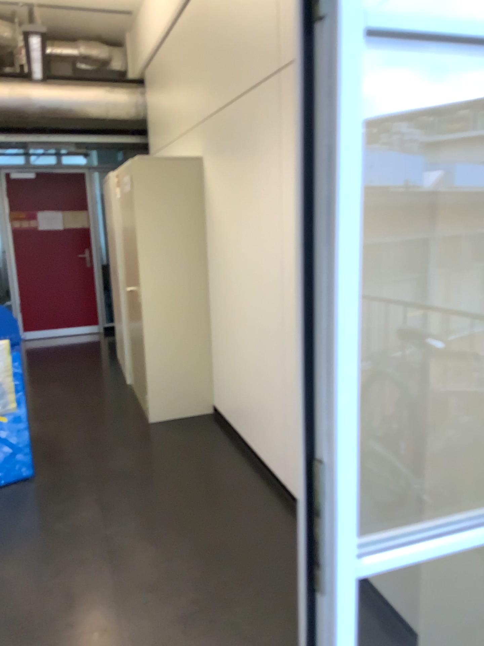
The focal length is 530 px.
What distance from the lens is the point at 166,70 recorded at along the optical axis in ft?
15.5

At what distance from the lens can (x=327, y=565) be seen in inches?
32.8

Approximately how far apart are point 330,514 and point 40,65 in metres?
4.03

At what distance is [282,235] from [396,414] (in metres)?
1.16

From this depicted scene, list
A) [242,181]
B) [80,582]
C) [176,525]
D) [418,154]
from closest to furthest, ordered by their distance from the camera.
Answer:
[418,154], [80,582], [176,525], [242,181]

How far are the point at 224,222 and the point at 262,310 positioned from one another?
2.66 ft

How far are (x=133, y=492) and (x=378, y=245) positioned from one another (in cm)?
194

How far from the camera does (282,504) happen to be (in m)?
2.77

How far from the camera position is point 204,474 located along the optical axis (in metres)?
3.09

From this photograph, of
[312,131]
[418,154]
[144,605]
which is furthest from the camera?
[144,605]

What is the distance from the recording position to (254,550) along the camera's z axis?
2.35 meters

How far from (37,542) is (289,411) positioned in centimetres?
136

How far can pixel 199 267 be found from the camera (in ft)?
12.8

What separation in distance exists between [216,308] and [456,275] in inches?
97.1

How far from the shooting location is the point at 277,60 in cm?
242

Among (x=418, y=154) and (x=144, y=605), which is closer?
(x=418, y=154)

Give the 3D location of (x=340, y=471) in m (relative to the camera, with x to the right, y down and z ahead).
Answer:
(0.15, 0.23, 0.77)

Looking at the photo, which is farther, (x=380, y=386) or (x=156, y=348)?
(x=156, y=348)

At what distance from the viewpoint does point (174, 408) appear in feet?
13.0

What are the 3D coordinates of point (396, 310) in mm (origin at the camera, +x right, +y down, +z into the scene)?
(524, -19, 1782)

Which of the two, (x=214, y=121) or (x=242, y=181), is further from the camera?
(x=214, y=121)

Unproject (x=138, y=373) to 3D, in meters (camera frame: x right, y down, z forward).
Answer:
(-0.85, 0.48, 4.38)

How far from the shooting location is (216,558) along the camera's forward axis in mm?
2312
